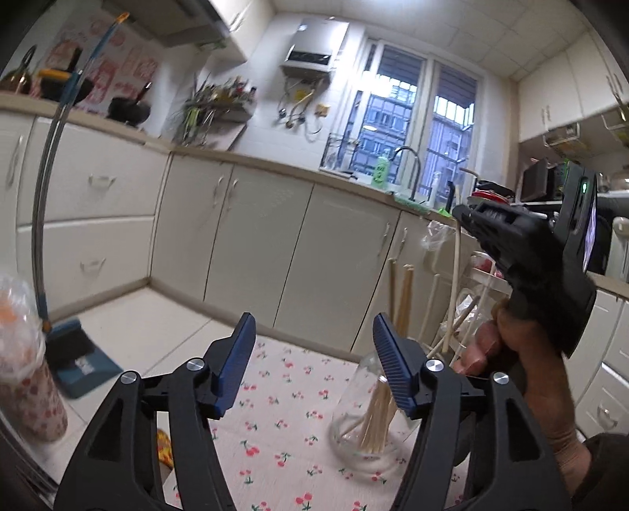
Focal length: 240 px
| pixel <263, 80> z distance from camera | 1387 mm |
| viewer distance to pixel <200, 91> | 1295 mm |
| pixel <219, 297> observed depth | 1081 mm |
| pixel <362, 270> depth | 984 mm |
